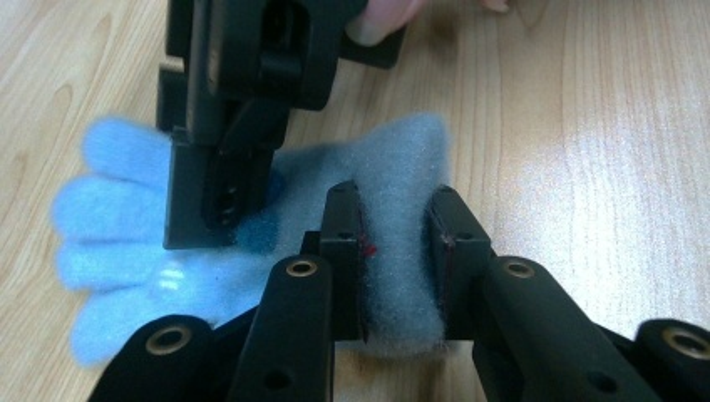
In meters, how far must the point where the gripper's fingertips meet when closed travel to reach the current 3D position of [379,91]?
0.059

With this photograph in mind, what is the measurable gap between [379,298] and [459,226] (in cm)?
2.3

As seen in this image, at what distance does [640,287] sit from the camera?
0.323 feet

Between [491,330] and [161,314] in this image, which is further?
[161,314]

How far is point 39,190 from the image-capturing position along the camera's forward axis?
162mm

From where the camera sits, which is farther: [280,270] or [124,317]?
[124,317]

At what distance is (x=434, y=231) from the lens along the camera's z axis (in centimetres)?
7.9

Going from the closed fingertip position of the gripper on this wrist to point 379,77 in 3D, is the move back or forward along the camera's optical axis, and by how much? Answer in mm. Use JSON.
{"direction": "forward", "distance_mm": 33}

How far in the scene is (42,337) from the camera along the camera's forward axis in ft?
0.428

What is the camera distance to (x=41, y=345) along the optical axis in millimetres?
129

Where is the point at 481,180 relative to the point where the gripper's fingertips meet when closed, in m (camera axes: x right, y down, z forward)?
(0.032, -0.015, 0.007)

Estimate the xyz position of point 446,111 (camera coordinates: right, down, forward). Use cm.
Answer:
(3.4, -3.3, 13.4)

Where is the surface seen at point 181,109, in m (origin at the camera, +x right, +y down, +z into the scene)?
(-0.057, -0.030, 0.119)

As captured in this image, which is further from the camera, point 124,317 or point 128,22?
point 128,22

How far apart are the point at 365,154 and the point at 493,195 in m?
0.048

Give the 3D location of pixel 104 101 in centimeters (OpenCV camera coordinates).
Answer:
(-12.3, -4.9, 17.7)

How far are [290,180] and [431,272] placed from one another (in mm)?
47

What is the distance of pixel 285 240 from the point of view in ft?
0.313

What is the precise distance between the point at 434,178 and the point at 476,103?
55mm

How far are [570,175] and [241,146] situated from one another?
0.099 m

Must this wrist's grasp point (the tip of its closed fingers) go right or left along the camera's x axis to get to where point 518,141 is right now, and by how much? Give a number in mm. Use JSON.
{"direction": "right", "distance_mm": 46}

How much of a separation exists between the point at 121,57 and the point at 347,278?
0.626ft

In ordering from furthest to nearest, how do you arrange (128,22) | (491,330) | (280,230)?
(128,22) > (280,230) > (491,330)

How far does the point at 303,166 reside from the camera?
10.4 cm

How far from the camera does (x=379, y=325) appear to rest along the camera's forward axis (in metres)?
0.079

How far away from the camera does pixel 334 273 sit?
7.3 centimetres

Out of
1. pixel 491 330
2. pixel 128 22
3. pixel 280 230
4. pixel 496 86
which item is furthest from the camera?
pixel 128 22
